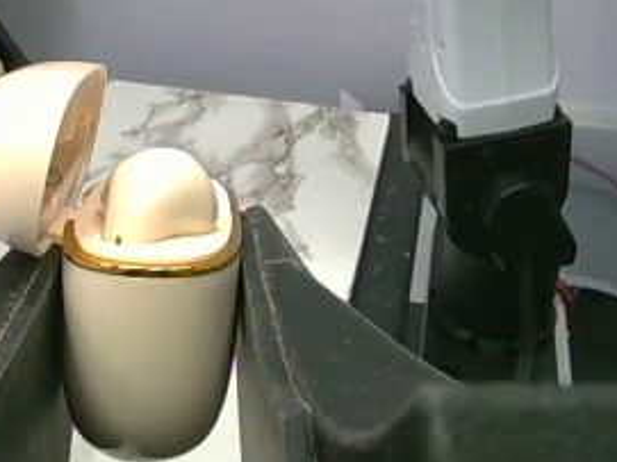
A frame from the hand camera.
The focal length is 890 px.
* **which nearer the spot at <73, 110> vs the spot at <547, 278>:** The spot at <73, 110>
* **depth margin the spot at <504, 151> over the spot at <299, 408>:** 13 inches
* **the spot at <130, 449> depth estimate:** 4 inches
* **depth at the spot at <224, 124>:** 28 inches
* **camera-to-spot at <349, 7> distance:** 29 inches
